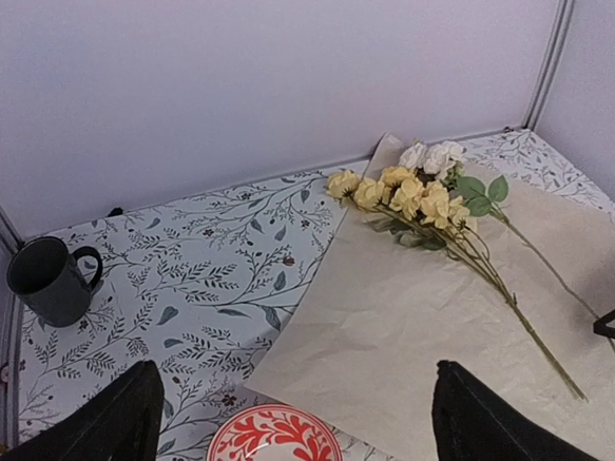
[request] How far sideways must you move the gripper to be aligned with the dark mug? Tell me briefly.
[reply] Something like 31.8 centimeters to the left.
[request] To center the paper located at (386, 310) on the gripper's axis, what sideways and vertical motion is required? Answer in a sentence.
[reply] Move 11.0 centimeters to the right and 21.0 centimeters down.
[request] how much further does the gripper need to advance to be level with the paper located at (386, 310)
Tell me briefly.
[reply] About 25.8 centimeters, forward only.
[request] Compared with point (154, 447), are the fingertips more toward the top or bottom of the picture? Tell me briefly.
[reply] The fingertips are closer to the top edge than point (154, 447).
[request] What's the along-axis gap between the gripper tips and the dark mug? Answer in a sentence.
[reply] I'd say 25.2 centimeters.
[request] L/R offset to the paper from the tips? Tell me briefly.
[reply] Just about 11.0 centimeters to the right.
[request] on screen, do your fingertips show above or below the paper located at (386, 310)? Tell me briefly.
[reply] The fingertips appear below the paper located at (386, 310) in the 2D image.
